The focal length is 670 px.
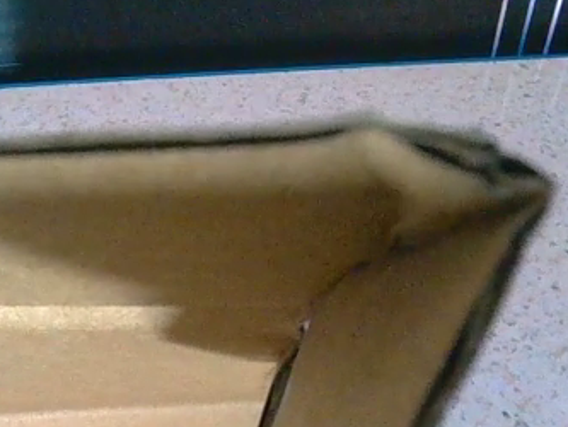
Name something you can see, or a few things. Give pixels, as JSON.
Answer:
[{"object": "back wall", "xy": [23, 354]}]

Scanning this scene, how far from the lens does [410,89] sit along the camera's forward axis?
1.494 feet

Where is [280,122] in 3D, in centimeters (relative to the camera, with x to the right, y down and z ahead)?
(-0.3, -5.7, 43.1)

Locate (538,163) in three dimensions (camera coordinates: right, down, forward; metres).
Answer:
(0.144, -0.028, 0.396)

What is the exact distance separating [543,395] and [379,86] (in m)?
0.24

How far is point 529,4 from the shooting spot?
1.583ft

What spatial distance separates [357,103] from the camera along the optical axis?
1.459ft

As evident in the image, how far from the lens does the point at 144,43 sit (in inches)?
19.11

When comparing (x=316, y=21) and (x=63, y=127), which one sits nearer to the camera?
(x=63, y=127)

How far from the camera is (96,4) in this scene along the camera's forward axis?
465 millimetres

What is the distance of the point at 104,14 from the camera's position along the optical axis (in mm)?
469

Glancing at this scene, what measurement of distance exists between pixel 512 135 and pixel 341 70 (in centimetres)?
12.5

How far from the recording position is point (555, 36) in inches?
19.68

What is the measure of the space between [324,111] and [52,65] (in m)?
0.21

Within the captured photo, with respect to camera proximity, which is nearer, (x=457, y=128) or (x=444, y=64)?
(x=457, y=128)

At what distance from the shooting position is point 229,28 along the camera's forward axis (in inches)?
19.00

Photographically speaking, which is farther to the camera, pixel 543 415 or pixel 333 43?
pixel 333 43

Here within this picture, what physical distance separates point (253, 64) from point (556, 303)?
0.28 m
